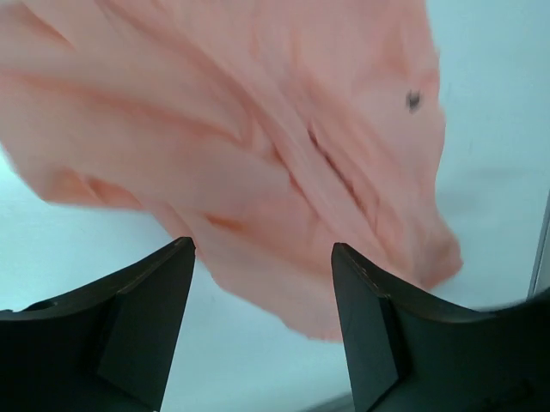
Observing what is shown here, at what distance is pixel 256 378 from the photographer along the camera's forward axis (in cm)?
39.1

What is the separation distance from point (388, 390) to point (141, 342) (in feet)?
0.216

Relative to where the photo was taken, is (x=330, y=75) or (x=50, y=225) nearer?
(x=50, y=225)

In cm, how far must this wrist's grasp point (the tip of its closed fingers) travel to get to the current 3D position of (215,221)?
16.4

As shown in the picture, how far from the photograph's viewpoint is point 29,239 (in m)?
0.262

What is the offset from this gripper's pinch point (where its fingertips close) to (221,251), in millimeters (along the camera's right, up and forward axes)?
(-44, -23, 163)

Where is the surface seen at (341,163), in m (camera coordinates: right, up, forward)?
(0.068, 0.047, 0.346)

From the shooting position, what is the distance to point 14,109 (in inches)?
9.06

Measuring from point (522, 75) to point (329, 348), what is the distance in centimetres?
48.1

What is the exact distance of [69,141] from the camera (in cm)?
24.5

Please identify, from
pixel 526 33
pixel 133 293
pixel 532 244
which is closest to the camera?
pixel 133 293

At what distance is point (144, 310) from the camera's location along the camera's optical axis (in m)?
0.096

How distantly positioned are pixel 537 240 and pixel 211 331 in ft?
2.007

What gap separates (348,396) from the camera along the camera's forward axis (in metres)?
0.469

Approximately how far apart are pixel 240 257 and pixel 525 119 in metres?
0.501

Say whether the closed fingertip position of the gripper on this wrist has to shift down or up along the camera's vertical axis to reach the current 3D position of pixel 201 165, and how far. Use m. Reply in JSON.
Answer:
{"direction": "up", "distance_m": 0.054}

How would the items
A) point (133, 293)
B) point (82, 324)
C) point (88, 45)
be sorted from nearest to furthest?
1. point (82, 324)
2. point (133, 293)
3. point (88, 45)

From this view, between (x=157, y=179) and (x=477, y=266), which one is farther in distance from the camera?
(x=477, y=266)

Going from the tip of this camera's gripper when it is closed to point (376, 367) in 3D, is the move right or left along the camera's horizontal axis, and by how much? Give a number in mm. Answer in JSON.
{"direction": "right", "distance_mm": 32}

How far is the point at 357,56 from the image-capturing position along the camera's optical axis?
0.320 m

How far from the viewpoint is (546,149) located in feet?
1.851

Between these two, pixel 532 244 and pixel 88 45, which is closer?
pixel 88 45

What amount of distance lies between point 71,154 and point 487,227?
0.572 meters

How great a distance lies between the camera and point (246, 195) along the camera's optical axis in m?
0.312

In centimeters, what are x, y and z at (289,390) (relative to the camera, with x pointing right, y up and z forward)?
(1.8, -22.5, 41.7)

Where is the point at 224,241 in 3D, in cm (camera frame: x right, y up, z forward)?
(-4.7, -3.0, 31.3)

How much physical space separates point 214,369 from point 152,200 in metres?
0.203
